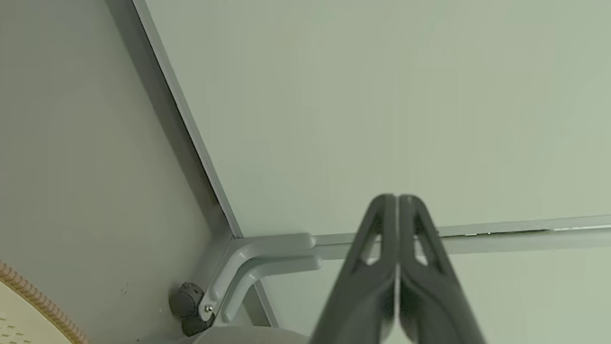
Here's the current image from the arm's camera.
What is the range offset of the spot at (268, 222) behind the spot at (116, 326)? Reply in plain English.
The range offset of the spot at (268, 222) beyond the spot at (116, 326) is 227 mm.

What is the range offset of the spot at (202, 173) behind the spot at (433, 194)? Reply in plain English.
The range offset of the spot at (202, 173) beyond the spot at (433, 194) is 170 mm.

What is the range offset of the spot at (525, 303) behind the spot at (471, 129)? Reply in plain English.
The range offset of the spot at (525, 303) beyond the spot at (471, 129) is 202 mm.

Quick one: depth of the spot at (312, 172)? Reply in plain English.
The distance from the camera to the spot at (312, 172) is 866 mm.

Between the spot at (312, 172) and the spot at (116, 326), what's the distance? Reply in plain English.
As the crow flies, the spot at (312, 172) to the spot at (116, 326) is 410 mm.

